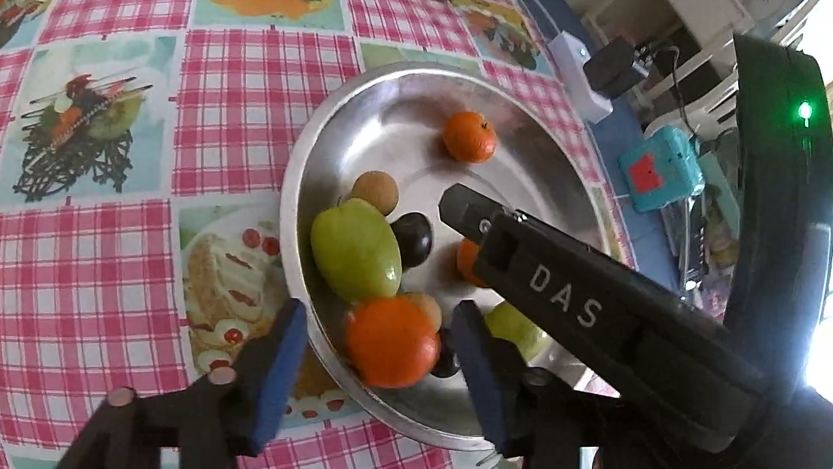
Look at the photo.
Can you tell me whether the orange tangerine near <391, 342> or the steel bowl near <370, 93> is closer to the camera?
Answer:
orange tangerine
